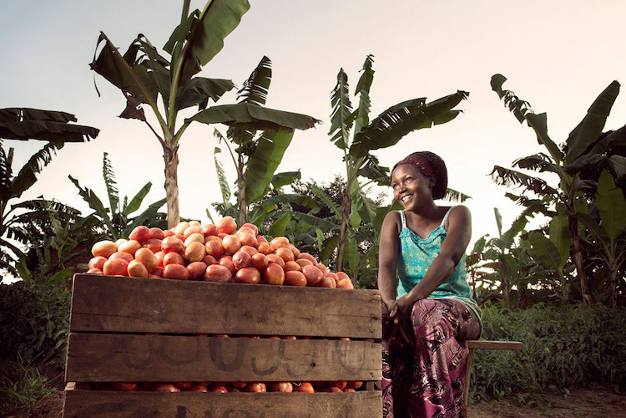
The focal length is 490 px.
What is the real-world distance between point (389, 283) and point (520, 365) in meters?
4.12

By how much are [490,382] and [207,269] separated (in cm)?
489

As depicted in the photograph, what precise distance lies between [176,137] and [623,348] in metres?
6.46

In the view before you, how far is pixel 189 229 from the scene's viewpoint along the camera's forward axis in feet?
6.60

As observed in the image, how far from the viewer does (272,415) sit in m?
1.66

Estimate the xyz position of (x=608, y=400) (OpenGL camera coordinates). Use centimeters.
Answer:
(352, -229, -589)

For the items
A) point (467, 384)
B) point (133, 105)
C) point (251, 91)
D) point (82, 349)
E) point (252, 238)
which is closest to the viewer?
point (82, 349)

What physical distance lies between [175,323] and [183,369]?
0.49 feet

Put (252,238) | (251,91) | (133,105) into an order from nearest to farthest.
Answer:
(252,238) < (133,105) < (251,91)

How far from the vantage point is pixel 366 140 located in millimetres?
6594

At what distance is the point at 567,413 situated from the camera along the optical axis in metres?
5.36

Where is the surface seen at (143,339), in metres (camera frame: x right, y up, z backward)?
(-0.55, -0.42, -1.59)

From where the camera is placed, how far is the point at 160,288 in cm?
161

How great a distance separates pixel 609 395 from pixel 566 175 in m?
3.40

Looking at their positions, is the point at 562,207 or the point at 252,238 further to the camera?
the point at 562,207

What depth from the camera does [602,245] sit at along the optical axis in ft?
26.4

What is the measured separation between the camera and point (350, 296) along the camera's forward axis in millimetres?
1788

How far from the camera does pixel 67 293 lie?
6.21 metres

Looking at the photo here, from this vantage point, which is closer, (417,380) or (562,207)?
(417,380)

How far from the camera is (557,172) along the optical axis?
800cm

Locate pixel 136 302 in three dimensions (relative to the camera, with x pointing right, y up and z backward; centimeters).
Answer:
(-57, -30, -159)

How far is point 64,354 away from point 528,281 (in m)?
7.53

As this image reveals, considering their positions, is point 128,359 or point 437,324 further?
point 437,324
